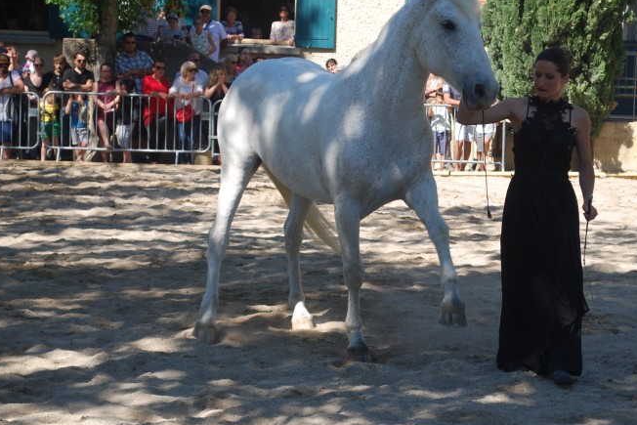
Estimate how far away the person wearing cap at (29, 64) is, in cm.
1539.8
